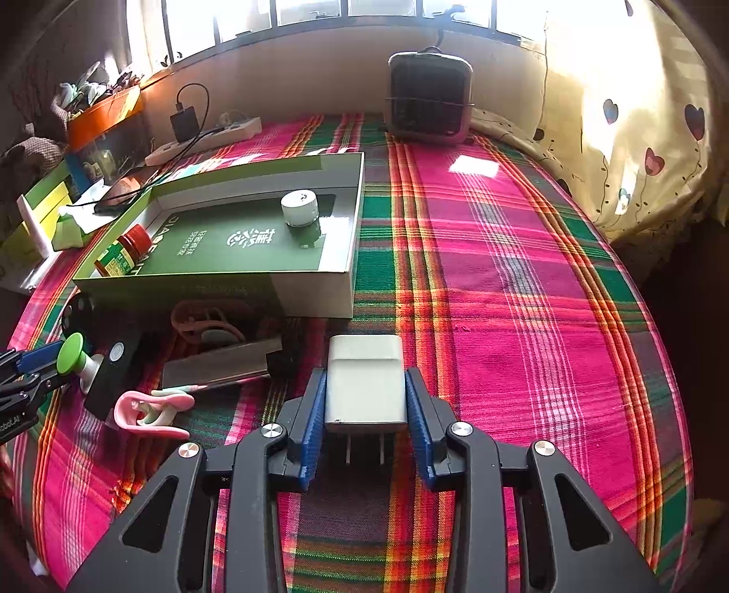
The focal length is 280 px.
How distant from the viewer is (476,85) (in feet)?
1.245

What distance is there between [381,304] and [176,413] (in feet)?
0.421

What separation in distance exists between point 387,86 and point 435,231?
0.253 m

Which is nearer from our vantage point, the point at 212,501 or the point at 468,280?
the point at 212,501

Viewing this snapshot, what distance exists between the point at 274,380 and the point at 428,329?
8.3 cm

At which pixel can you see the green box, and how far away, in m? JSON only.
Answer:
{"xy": [315, 288], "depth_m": 0.134}

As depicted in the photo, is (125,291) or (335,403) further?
(125,291)

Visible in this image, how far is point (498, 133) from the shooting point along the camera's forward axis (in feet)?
1.182

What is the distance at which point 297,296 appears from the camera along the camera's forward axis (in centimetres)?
13.9

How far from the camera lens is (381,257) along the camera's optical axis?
0.597ft

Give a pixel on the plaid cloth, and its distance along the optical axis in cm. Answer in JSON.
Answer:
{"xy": [524, 283], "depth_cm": 16.4}

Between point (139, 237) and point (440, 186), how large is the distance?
0.284 meters

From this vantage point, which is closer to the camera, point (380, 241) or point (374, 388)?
point (374, 388)

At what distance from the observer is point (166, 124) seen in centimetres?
45.9

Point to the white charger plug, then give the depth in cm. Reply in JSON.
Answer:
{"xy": [366, 381], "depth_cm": 10.8}

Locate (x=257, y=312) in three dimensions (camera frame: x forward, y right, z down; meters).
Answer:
(0.151, -0.059, 0.004)

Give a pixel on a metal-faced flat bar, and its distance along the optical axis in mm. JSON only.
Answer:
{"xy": [219, 363], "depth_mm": 127}

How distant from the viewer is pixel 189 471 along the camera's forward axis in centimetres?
5.4

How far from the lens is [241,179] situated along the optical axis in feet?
0.760

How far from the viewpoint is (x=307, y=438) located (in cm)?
7.5

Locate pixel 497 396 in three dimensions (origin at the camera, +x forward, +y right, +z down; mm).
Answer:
(120, 66, 44)

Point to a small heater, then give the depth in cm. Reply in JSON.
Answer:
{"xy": [428, 98], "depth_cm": 27.9}
